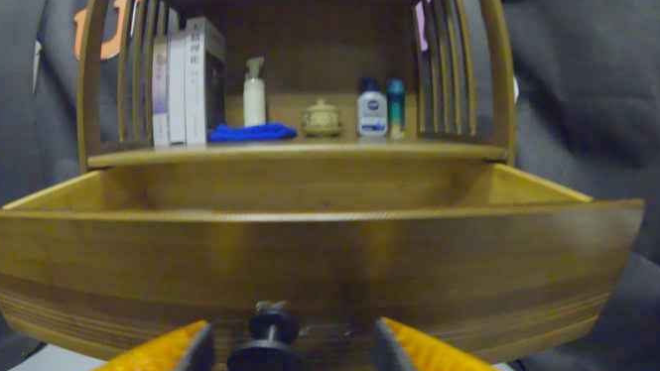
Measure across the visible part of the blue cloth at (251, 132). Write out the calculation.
Real span ~ 14.8 cm
Opposite edges: (210, 134), (294, 130)
Span in pixels = sqrt((294 - 210)**2 + (134 - 130)**2) = 84 px
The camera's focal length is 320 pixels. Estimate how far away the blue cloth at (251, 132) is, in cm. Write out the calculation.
Distance from the camera = focal length * real span / span in pixels = 320 * 14.8 / 84 = 56.4 cm
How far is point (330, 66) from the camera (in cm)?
62.8
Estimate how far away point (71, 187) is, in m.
0.281
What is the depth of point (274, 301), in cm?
16.1
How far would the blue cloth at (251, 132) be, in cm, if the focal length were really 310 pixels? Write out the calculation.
Distance from the camera = focal length * real span / span in pixels = 310 * 14.8 / 84 = 54.6 cm
